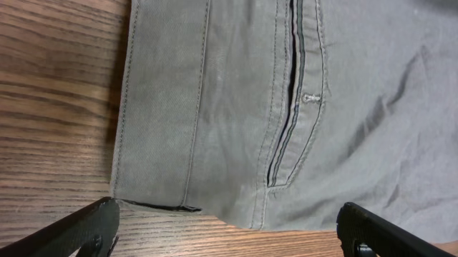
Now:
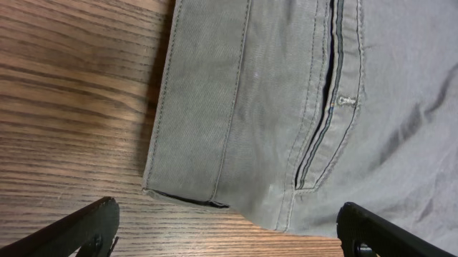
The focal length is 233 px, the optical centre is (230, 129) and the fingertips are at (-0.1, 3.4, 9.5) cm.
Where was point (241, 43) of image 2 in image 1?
[202, 46]
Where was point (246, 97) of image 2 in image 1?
[210, 100]
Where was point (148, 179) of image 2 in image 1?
[115, 189]
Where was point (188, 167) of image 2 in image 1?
[156, 174]
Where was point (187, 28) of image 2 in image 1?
[146, 34]
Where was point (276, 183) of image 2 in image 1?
[248, 182]
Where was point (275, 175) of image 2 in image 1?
[246, 175]
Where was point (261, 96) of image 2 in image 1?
[225, 98]
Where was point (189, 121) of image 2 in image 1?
[153, 128]
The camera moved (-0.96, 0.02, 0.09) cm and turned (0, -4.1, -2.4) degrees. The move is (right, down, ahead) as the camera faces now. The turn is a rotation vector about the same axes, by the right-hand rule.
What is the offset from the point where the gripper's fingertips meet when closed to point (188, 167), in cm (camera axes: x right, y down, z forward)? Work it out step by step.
In image 1: (156, 174)
Lens distortion: small
Without the rotation = (156, 174) rotated by (0, 4.1, 2.4) degrees = (172, 170)
Parallax in x = 172 - 188 = -16 px
Pixels from centre = 172 - 230 = -58 px
Depth = (focal length × move right - pixels from centre × move ahead) / parallax = (233 × (-0.96) - (-58) × 0.09) / (-16) = (-223.68 - (-5.22)) / (-16) = -218.46 / (-16) = 13.7 cm
Right of the camera = (x - centre x) × depth / focal length = (188 - 230) × 13.7 / 233 = -2.5 cm
Down from the camera = (y - centre y) × depth / focal length = (167 - 129) × 13.7 / 233 = 2.2 cm
Offset = (right, down, depth) - fingertips = (-2.5, 2.2, 13.7) - (-0.1, 3.4, 9.5) = (-2.4, -1.2, 4.2) cm
Between the fingers? no
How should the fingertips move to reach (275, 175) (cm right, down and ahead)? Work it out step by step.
In image 1: (246, 175)
Lens distortion: small
Without the rotation = (246, 175) rotated by (0, 4.1, 2.4) degrees = (261, 176)
Parallax in x = 261 - 275 = -14 px
Pixels from centre = 261 - 230 = 31 px
Depth = (focal length × move right - pixels from centre × move ahead) / parallax = (233 × (-0.96) - 31 × 0.09) / (-14) = (-223.68 - 2.79) / (-14) = -226.47 / (-14) = 16.2 cm
Right of the camera = (x - centre x) × depth / focal length = (275 - 230) × 16.2 / 233 = 3.1 cm
Down from the camera = (y - centre y) × depth / focal length = (175 - 129) × 16.2 / 233 = 3.2 cm
Offset = (right, down, depth) - fingertips = (3.1, 3.2, 16.2) - (-0.1, 3.4, 9.5) = (3.2, -0.2, 6.7) cm
Between the fingers? no
